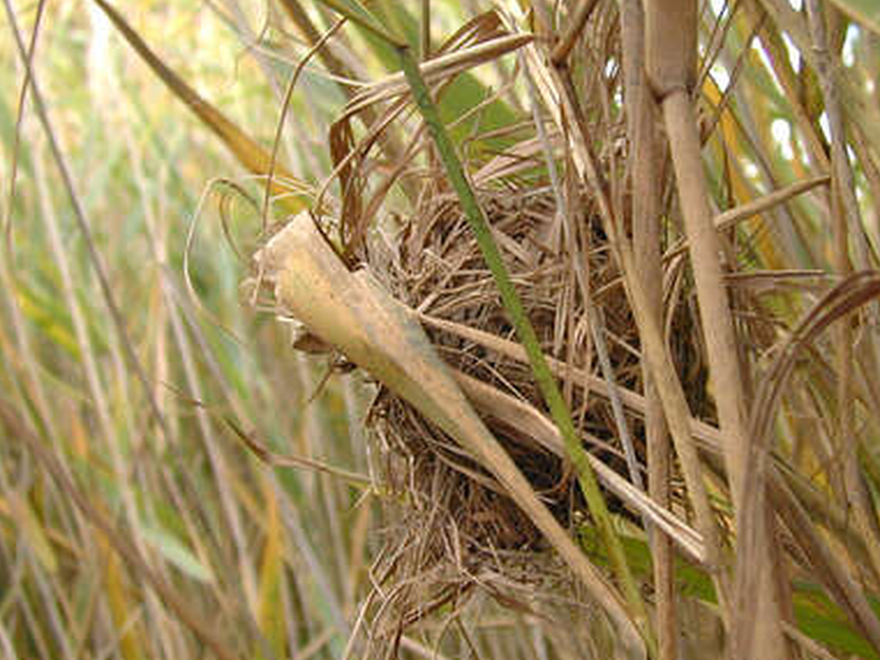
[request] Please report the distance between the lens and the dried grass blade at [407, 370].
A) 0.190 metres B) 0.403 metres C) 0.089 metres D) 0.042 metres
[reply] B)
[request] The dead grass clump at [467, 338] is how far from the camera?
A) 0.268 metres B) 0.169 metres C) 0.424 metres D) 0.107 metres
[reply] C)
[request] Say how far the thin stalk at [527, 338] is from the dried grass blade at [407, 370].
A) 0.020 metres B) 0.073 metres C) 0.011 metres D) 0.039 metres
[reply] D)
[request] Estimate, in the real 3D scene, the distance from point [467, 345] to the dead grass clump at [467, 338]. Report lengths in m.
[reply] 0.007 metres
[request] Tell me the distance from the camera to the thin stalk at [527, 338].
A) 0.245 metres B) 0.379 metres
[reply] B)
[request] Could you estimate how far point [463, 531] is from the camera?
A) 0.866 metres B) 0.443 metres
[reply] B)
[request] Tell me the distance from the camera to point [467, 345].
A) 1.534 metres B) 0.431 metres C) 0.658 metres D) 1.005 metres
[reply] B)
